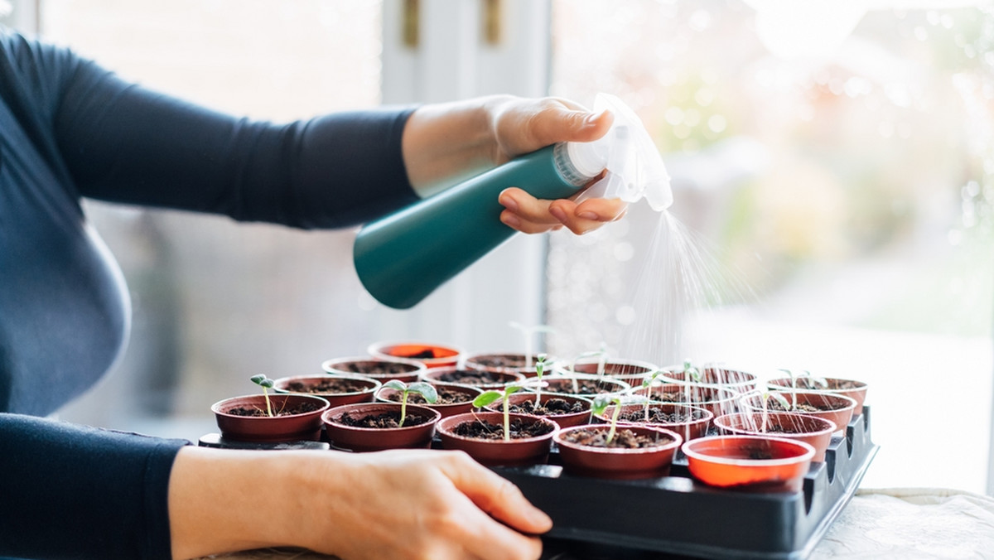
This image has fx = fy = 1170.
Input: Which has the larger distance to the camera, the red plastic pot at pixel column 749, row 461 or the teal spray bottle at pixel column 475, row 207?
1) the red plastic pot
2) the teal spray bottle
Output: 2
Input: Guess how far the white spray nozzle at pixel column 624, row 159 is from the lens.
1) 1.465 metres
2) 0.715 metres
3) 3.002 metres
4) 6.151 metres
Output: 2
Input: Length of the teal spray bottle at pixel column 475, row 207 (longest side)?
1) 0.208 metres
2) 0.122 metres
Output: 1
